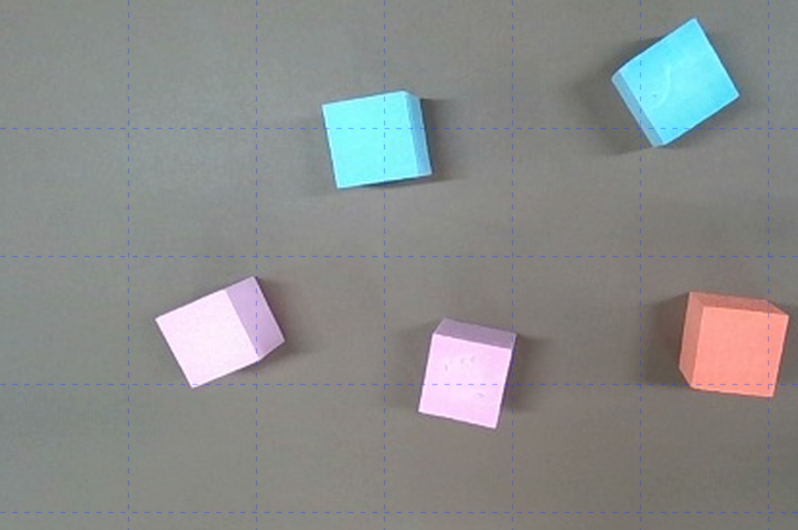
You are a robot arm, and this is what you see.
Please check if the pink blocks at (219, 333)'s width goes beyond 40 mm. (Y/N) Y
